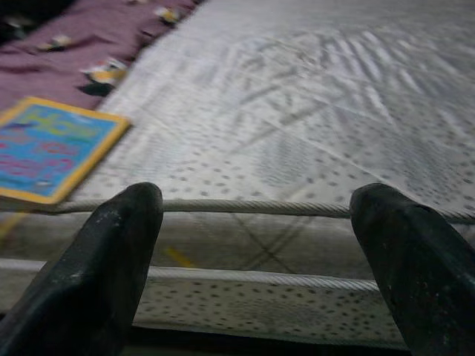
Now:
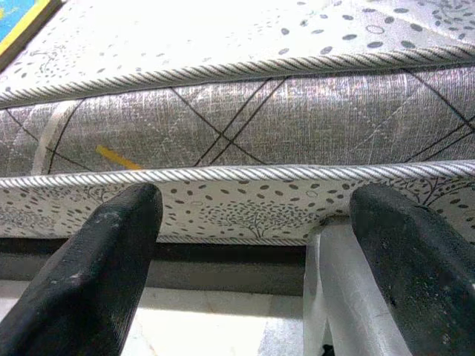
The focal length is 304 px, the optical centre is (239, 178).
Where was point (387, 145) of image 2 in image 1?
hidden
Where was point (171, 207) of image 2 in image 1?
[206, 299]
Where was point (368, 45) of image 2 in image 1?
hidden
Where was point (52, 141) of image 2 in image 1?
hidden
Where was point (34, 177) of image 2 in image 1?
hidden
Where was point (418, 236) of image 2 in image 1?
on the gripper
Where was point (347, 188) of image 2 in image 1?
[352, 296]
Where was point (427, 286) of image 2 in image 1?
on the gripper
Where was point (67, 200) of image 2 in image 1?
hidden
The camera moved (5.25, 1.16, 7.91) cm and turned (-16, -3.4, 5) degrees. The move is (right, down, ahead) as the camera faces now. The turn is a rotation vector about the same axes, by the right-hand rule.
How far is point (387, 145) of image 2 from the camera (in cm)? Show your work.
Match in image 1: hidden, so can't triangulate
Depth by eye ≈ 17.7 cm
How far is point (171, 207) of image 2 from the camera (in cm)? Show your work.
Match in image 1: (206, 299)
Lens distortion: small
With the camera's turn undone = (206, 299) rotated by (16, 3.4, -5) degrees = (232, 210)
Disparity in x = 232 - 171 = 61 px
Pixels from centre = 232 - 239 = -7 px
Depth = (focal length × move right - pixels from centre × move ahead) / disparity = (304 × 5.25 - (-7) × 7.91) / 61 = (1596 - (-55.37)) / 61 = 1651.37 / 61 = 27.1 cm
